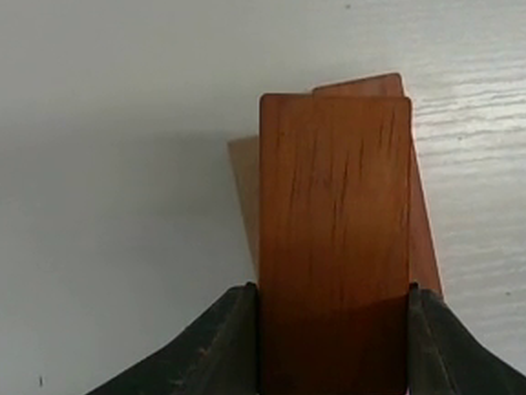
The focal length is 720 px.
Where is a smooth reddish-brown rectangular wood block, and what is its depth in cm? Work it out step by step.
Position in the image: (335, 152)
Opposite edges: (260, 246), (408, 246)
Size in pixels = 408 - 260 = 148 px
True size ≈ 2.9 cm
Depth = focal length × true size / size in pixels = 720 × 2.9 / 148 = 14.1 cm
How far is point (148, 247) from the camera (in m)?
0.251
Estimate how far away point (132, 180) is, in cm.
24.9
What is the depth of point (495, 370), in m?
0.098
